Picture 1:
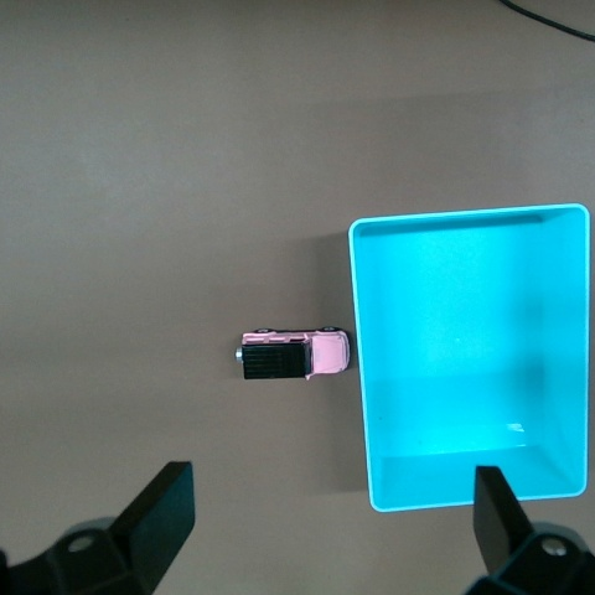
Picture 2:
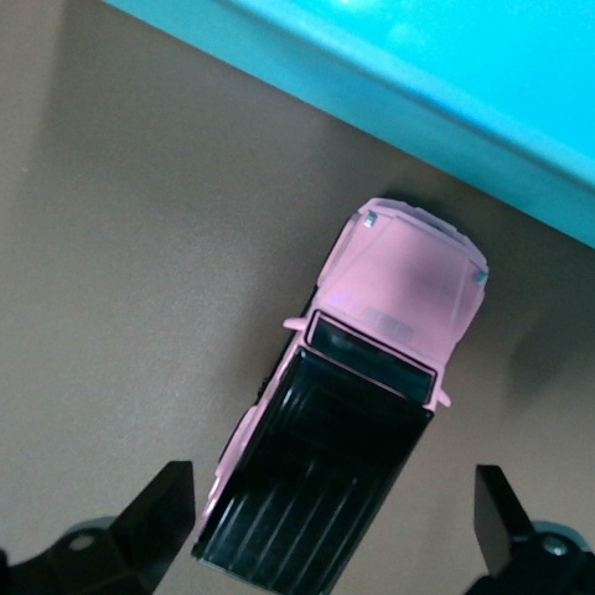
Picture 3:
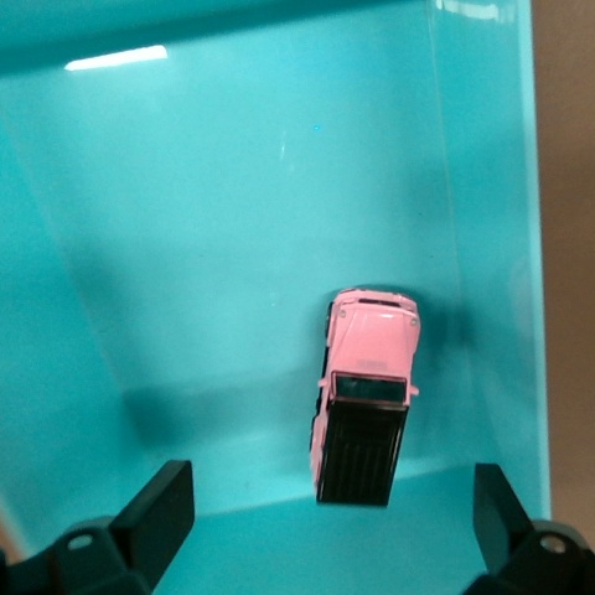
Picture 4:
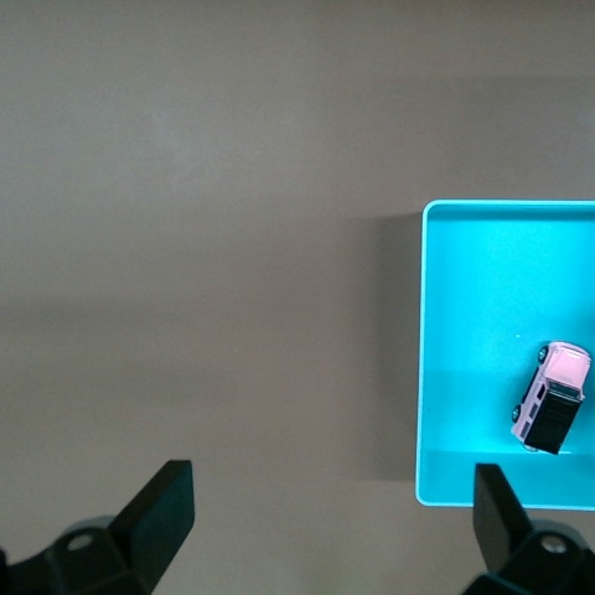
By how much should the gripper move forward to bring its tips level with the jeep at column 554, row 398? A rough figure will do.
36 cm
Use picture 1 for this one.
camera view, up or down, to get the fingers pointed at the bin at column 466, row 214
Up
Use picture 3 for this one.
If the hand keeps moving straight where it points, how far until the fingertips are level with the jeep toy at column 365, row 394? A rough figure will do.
10 cm
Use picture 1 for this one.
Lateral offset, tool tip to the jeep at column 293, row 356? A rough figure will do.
7 cm left
